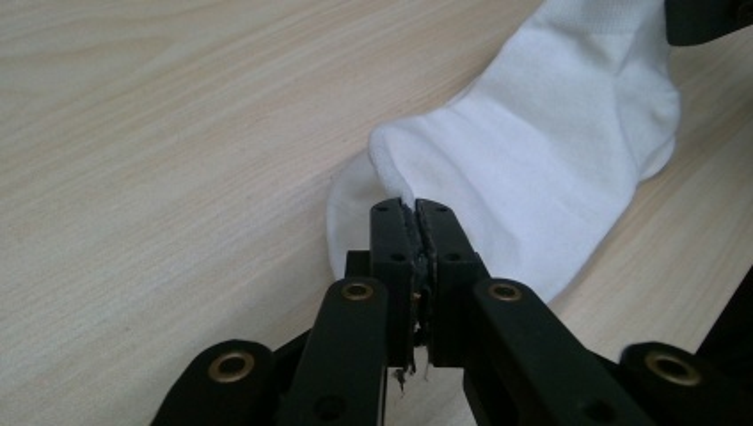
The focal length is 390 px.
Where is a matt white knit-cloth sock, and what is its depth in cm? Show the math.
Location: (535, 153)
Opposite edges: (465, 93), (587, 257)
Size in pixels = sqrt((587 - 465)^2 + (257 - 93)^2) = 204 px
Real size ≈ 8.2 cm
Distance = focal length * real size / size in pixels = 390 * 8.2 / 204 = 15.7 cm
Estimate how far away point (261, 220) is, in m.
0.141
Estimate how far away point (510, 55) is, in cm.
16.4
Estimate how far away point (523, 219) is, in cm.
13.5
